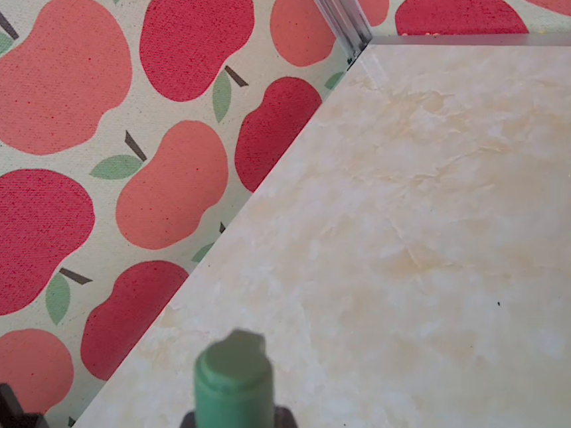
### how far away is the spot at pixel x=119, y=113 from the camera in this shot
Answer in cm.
54.3cm

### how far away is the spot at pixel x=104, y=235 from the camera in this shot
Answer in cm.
57.6cm

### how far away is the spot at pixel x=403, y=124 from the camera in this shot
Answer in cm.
53.3cm

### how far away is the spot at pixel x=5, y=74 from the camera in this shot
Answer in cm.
45.4cm

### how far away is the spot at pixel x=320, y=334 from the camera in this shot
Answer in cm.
43.7cm

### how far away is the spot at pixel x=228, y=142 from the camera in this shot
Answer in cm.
64.9cm

